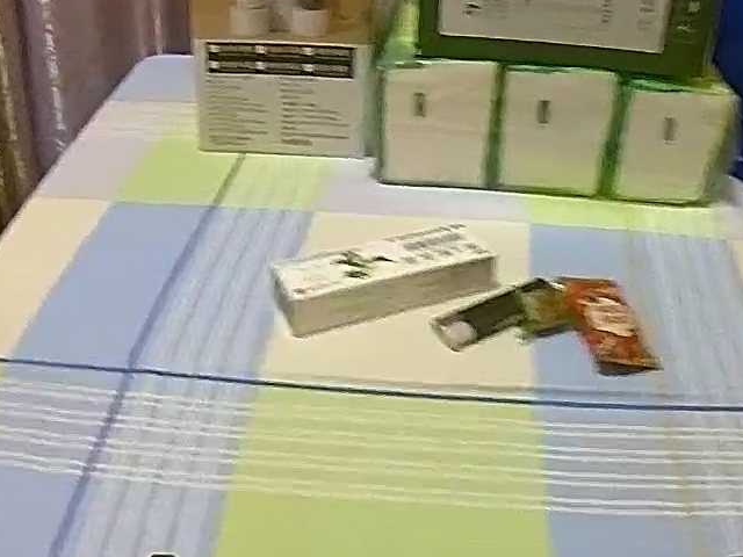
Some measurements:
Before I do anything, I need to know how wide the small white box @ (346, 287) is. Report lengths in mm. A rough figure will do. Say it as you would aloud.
Forty-four millimetres.

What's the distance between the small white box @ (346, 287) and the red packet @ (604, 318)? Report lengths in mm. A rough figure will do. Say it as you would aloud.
One hundred forty-five millimetres.

